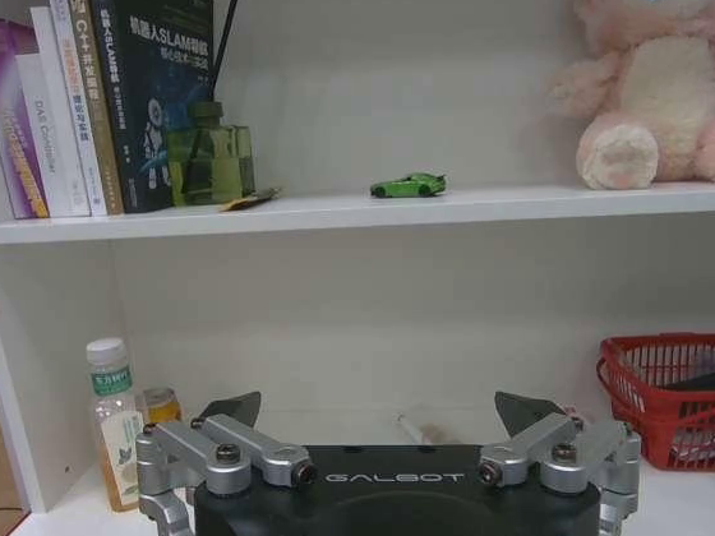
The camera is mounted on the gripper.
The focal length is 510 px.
Prompt: Tell me the distance between the camera and the spot at (x=356, y=144). Tell me briefly.
Response: That's 69.5 cm.

Prompt: What depth would a depth sensor at the camera report for the spot at (x=456, y=130)? Tell me briefly.
Response: It's about 68.1 cm away.

Prompt: Is the spot at (x=54, y=504) nearer than 100 cm to the camera or not? True or false?
Response: true

Prompt: Are the camera and the spot at (x=127, y=394) less than 30 cm apart? True or false?
Response: false

Prompt: Is the spot at (x=52, y=383) nearer than 30 cm to the camera or not? True or false?
Response: false

